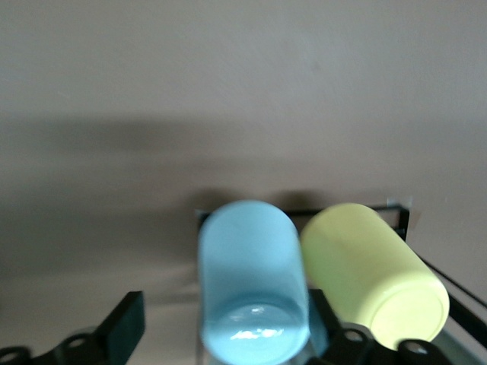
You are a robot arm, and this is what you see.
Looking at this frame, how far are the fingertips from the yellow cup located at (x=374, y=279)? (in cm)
8.5 centimetres
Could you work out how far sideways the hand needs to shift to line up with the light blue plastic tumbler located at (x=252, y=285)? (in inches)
right by 0.5 inches
